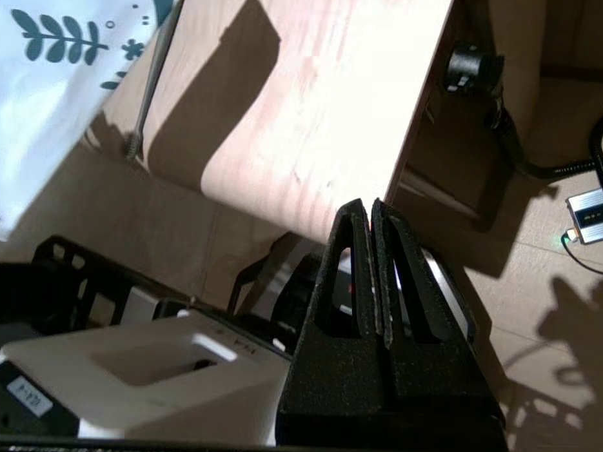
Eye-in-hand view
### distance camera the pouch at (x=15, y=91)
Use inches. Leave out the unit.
9.4

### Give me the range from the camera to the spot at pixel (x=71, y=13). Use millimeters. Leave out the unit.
212

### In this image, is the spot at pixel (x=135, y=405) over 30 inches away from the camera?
no

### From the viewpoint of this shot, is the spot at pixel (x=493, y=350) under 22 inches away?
no

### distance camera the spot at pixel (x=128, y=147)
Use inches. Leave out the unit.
15.6

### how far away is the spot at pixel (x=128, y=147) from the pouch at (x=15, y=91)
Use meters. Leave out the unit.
0.156

